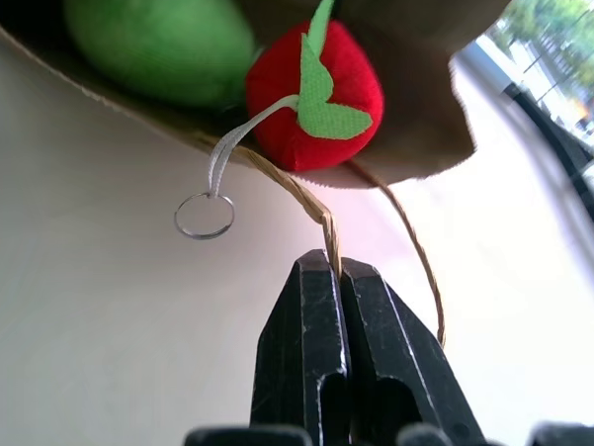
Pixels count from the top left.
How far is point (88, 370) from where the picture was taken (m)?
about 0.125 metres
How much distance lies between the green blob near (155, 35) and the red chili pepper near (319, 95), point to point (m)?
about 0.074 metres
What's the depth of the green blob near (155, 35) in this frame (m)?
about 0.143 metres
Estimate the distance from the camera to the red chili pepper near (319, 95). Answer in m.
about 0.112 metres
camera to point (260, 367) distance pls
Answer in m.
about 0.062 metres
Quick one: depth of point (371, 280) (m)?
about 0.076 metres
